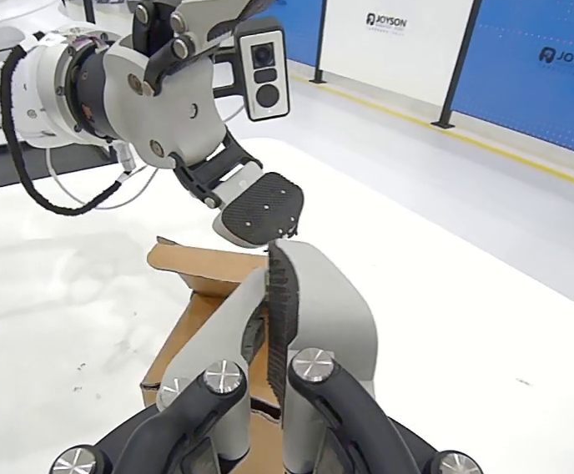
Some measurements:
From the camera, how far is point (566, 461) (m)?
0.261 m.
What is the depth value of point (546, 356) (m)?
0.341 m.
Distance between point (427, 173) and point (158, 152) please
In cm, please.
209.9 cm.
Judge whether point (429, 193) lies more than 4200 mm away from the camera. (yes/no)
No.
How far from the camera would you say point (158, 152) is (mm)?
254 mm.
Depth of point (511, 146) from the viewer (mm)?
2569 mm.
